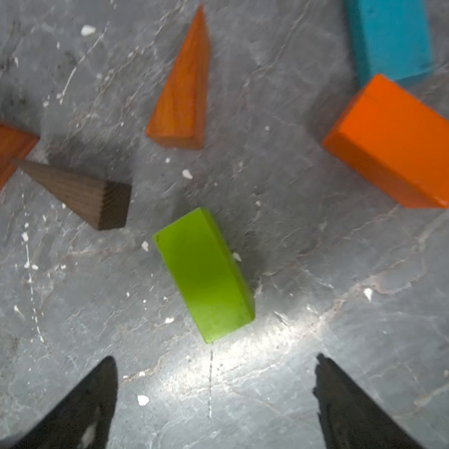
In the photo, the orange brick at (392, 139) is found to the right of the gripper.
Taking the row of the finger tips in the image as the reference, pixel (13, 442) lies below it.
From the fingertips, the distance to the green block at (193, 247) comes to 6 cm.
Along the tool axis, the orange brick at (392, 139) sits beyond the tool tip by 6 cm.
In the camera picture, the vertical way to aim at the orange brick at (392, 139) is up.
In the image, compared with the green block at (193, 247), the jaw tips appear lower.
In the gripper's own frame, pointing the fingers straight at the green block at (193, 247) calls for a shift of 2 cm to the left and 2 cm up.
